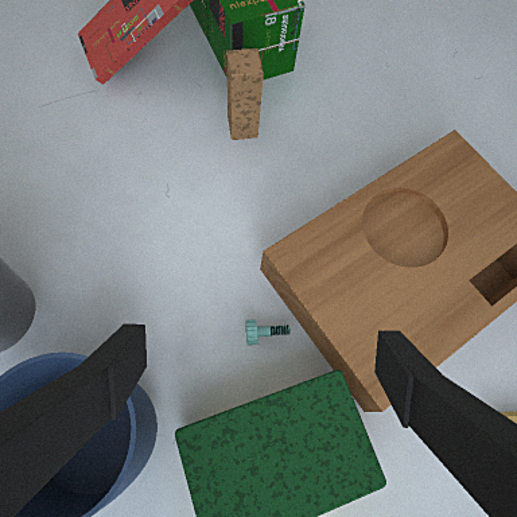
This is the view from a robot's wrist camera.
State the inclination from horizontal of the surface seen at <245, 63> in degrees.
Roughly 0°.
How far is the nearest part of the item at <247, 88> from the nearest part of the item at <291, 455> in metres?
Roughly 0.165m.
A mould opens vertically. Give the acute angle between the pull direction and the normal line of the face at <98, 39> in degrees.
Roughly 33°.
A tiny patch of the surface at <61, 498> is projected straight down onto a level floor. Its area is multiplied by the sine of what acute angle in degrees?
Roughly 4°.
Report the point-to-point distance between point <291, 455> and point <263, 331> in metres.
Roughly 0.067m.
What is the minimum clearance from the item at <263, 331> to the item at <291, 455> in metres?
Roughly 0.027m.
